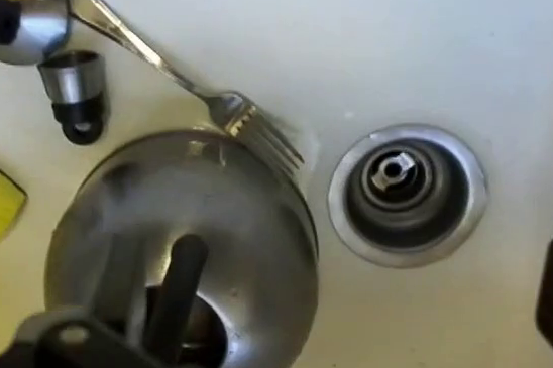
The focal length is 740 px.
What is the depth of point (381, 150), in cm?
51.7
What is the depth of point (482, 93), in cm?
49.5
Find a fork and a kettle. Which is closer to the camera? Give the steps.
Fork: at (238, 115), depth ≈ 51.0 cm
Kettle: at (184, 188), depth ≈ 45.2 cm
Comparison: 45.2 < 51.0
Answer: kettle
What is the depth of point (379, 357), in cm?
57.5
